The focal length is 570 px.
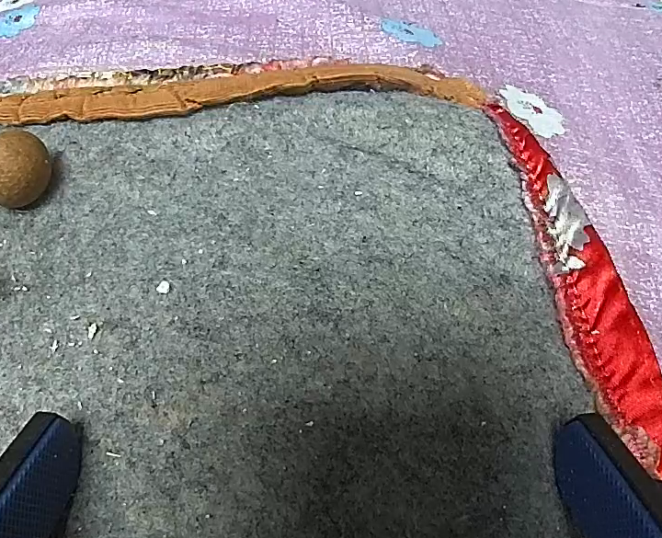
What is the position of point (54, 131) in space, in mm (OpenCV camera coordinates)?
(-85, -42, 156)

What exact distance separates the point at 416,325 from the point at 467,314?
12mm

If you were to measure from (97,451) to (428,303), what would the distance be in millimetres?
81

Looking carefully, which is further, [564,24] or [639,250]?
[564,24]

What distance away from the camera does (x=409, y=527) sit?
4.01 inches

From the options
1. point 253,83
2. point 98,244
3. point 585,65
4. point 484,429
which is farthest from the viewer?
point 585,65

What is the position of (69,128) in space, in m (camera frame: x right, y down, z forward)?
(-0.080, -0.043, 0.157)

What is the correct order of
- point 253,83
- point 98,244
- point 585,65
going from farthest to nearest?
1. point 585,65
2. point 253,83
3. point 98,244

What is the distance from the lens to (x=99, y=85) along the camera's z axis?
16.7 centimetres

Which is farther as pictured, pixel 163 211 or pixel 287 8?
pixel 287 8

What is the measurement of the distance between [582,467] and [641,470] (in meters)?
0.014

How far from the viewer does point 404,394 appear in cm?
11.8

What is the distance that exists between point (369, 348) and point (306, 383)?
0.016 metres

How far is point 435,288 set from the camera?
132mm

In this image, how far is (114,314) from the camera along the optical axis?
0.417 ft

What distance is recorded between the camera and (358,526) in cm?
10.2

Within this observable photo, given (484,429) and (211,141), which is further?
(211,141)

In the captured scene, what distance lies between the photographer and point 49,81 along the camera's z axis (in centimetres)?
16.6

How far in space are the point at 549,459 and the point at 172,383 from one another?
0.082 meters

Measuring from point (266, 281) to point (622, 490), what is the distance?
0.293 ft

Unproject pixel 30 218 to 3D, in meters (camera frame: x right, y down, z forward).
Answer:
(-0.084, -0.014, 0.142)

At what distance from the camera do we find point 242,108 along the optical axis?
158 millimetres

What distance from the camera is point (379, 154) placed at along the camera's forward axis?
6.09 inches
